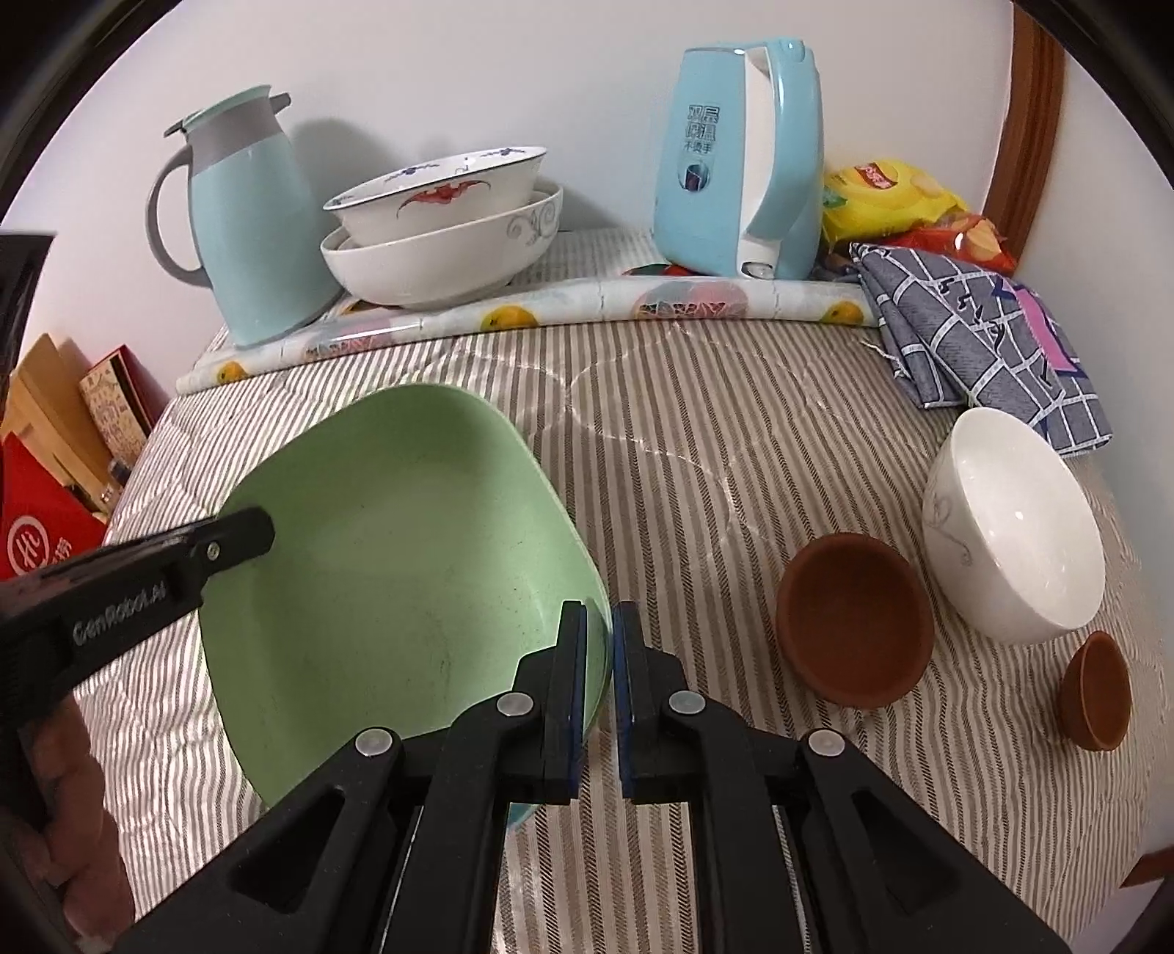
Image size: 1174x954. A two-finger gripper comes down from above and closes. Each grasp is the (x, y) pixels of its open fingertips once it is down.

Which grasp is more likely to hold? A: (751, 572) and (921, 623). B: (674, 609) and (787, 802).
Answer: A

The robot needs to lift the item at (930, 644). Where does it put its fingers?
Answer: [[781, 552], [890, 718]]

